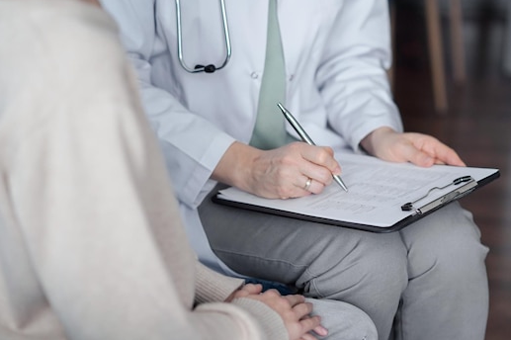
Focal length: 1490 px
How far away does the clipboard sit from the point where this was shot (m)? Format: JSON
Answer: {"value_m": 1.76}
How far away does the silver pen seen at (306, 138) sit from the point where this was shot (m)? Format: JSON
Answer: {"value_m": 1.82}
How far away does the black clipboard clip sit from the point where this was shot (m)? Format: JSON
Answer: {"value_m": 1.72}
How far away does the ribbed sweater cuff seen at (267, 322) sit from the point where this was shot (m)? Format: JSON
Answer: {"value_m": 1.54}
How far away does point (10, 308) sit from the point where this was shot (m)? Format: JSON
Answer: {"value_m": 1.39}
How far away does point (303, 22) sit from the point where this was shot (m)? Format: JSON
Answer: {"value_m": 1.92}
